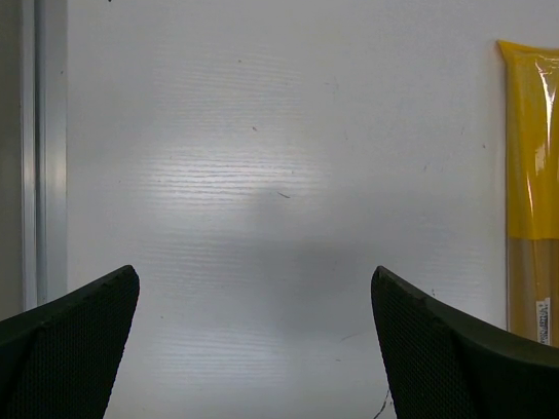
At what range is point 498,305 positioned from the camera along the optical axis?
332 millimetres

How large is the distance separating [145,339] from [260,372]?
0.098m

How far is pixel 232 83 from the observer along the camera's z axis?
32.0 cm

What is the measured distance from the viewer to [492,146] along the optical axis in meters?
0.329

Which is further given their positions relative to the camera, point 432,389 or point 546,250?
point 546,250

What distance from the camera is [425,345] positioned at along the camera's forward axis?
0.308ft

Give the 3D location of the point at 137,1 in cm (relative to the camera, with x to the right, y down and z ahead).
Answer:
(-11.1, -16.2, 31.6)

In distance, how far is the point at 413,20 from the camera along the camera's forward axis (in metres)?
0.324

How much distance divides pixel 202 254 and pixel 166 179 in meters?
0.066

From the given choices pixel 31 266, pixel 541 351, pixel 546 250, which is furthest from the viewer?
pixel 31 266

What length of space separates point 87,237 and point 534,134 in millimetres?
354

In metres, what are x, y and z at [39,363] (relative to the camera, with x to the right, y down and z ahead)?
(-0.051, 0.033, 0.083)

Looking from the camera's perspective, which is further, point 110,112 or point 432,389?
point 110,112

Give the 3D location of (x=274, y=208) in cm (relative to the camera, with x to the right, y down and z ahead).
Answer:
(-0.4, 0.0, 32.4)

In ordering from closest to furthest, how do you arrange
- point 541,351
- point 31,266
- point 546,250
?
point 541,351 → point 546,250 → point 31,266

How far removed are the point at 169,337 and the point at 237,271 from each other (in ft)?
0.259

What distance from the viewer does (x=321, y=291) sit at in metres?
0.327

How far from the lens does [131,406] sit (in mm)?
324

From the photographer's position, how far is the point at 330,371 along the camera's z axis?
329mm

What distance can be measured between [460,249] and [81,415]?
304 millimetres

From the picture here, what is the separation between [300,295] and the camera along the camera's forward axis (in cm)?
32.7

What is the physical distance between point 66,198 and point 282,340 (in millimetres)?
209

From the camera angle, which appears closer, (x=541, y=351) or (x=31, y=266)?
(x=541, y=351)
